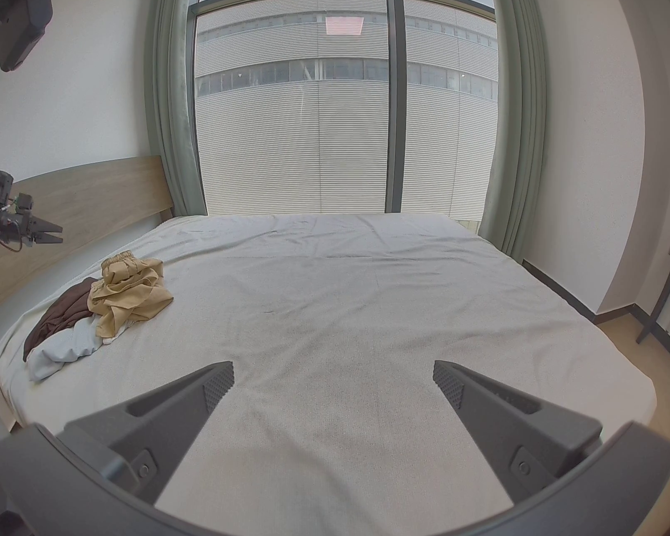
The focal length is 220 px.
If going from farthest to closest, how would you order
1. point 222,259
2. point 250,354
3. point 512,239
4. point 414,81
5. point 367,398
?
point 512,239 → point 414,81 → point 222,259 → point 250,354 → point 367,398

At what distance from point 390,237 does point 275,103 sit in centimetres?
118.1

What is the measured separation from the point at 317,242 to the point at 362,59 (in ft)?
4.242

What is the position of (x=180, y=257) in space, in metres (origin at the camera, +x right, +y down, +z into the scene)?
(-0.623, -0.037, 0.760)

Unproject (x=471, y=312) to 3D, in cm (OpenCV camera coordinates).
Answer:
(34.1, 11.3, 48.4)

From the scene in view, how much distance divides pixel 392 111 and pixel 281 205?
0.998 m

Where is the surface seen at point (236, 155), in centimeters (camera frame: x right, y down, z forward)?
(-70.3, -79.0, 133.0)

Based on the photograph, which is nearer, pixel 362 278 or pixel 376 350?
pixel 376 350

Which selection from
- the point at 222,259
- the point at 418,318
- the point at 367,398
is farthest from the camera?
the point at 222,259

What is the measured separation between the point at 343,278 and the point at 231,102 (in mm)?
1474

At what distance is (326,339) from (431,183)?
1.324 metres

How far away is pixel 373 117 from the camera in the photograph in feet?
4.070

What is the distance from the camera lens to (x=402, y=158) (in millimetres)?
1227

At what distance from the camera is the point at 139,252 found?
81.1cm

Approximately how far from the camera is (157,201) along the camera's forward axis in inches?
45.84

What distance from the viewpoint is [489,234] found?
1.322m

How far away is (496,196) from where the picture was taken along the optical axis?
120.7cm

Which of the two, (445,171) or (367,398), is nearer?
(367,398)

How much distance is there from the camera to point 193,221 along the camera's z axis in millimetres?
1250

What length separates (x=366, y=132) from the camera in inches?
50.62

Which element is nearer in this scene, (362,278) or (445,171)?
(362,278)

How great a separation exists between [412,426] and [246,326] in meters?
0.386

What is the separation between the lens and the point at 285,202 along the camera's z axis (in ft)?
4.901
